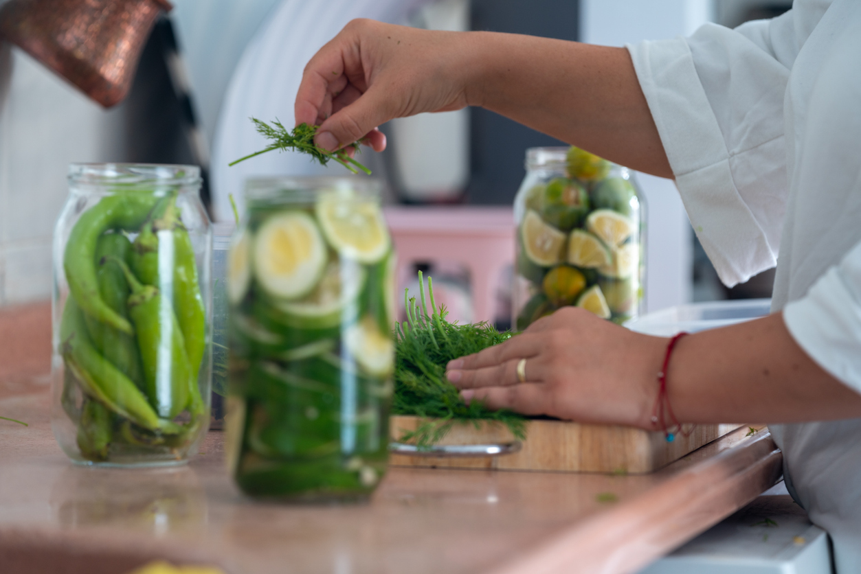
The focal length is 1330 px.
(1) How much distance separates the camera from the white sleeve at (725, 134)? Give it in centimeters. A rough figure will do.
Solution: 95 centimeters
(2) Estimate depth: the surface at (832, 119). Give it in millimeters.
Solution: 765 millimeters
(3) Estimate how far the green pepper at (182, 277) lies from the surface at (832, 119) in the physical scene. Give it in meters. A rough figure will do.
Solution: 0.38 meters
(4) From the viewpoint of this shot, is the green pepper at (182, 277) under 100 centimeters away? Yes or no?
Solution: yes
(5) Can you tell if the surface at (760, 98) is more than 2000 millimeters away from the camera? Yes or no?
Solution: no
